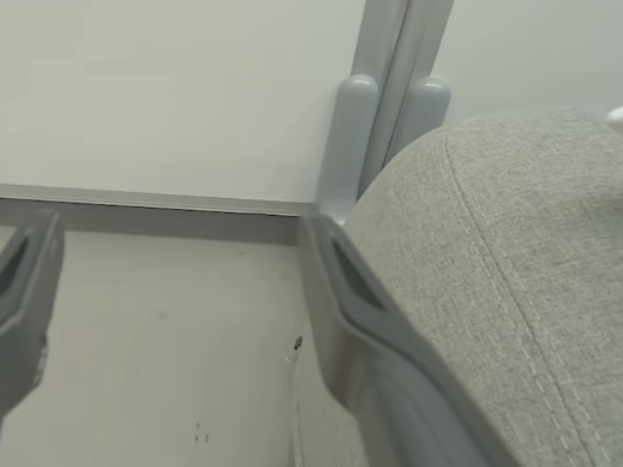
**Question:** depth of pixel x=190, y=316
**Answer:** 0.616 m

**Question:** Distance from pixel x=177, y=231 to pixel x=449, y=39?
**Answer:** 0.367 m

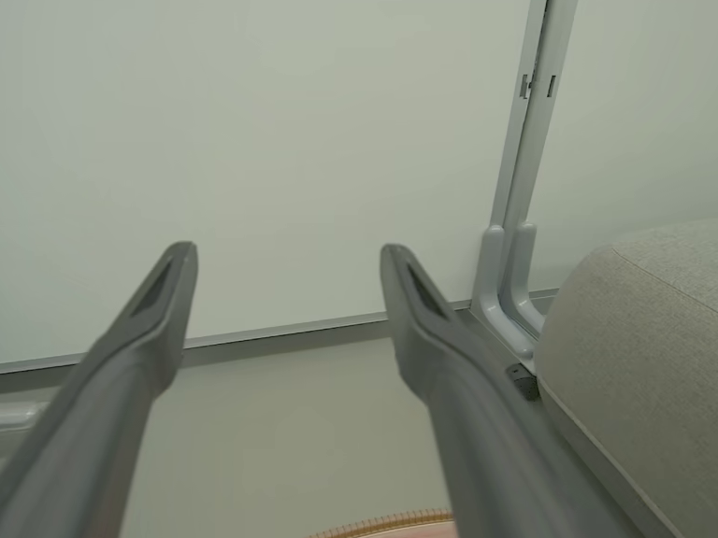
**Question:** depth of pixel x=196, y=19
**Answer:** 0.537 m

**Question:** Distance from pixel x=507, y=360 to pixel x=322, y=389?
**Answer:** 0.322 m

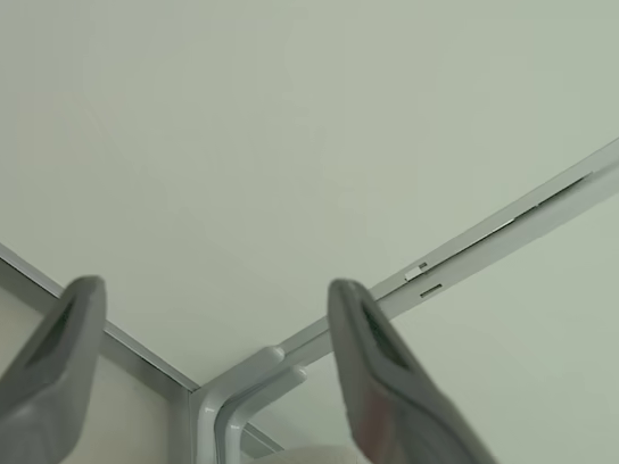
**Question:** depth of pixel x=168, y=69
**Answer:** 0.614 m

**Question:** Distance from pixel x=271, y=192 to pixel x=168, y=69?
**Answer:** 0.205 m

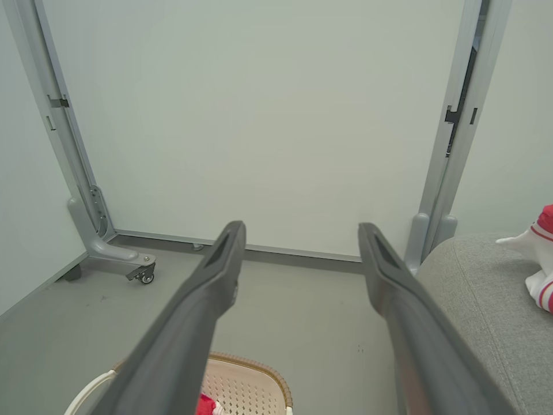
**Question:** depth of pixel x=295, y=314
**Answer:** 0.719 m

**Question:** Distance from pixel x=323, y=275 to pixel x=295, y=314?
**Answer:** 0.172 m

